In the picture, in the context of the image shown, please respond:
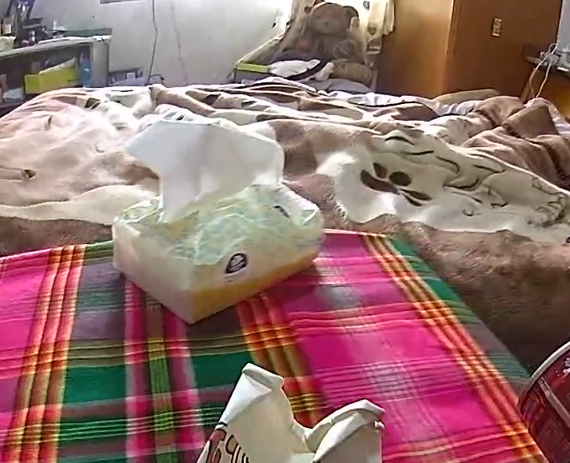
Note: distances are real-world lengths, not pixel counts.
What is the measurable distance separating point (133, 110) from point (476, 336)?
44.02 inches

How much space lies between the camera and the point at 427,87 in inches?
84.18

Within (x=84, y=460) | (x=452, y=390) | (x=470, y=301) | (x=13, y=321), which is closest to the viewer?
(x=84, y=460)

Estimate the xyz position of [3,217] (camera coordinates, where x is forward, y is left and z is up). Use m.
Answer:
(0.540, 0.340, 0.040)

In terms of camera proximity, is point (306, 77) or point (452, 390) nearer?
point (452, 390)

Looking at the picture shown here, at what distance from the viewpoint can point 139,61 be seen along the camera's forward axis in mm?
2450

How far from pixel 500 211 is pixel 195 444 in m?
0.737

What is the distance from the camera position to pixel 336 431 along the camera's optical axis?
0.100 metres

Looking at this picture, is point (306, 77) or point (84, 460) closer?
point (84, 460)

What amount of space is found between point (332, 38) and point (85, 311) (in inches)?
94.58

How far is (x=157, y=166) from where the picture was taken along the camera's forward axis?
304mm

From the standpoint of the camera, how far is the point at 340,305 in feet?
1.135

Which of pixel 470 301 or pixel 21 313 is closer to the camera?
pixel 21 313

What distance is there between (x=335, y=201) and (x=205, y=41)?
6.975 feet

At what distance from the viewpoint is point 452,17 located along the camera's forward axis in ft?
6.108

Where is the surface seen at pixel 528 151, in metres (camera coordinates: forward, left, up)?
(1.175, -0.621, 0.248)

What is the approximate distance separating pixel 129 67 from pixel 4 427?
2.533 metres

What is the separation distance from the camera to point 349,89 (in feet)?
7.308

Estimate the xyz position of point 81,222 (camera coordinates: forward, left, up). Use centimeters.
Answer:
(56.7, 24.4, 2.2)

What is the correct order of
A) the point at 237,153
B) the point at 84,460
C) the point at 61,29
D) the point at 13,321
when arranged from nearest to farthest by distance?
the point at 84,460, the point at 13,321, the point at 237,153, the point at 61,29

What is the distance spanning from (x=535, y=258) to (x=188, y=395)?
1.825 feet

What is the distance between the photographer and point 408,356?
0.963ft

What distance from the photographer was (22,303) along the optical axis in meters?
0.317
